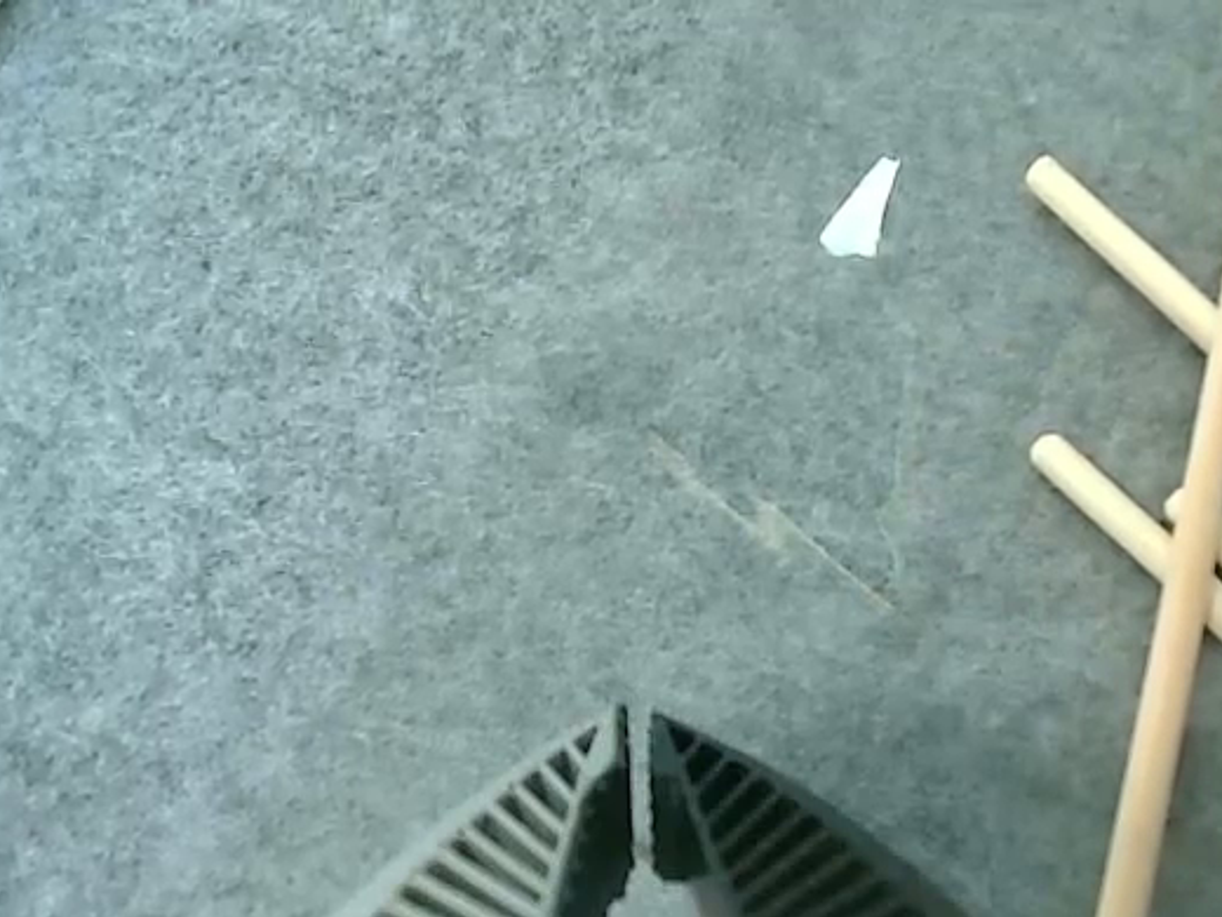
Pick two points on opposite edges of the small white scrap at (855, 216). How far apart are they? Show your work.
Real size ≈ 1.3 cm
Edge pixels: (845, 257), (868, 170)
Size in the image = √((868 - 845)² + (257 - 170)²) = 90 px
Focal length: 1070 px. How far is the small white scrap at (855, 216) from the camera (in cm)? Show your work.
Distance = focal length · real size / size in the image = 1070 · 1.3 / 90 = 15.5 cm
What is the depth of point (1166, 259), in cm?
14.4
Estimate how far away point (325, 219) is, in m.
0.162
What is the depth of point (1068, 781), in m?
0.139
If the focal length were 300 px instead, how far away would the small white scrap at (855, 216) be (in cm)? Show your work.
Distance = focal length · real size / size in the image = 300 · 1.3 / 90 = 4.3 cm
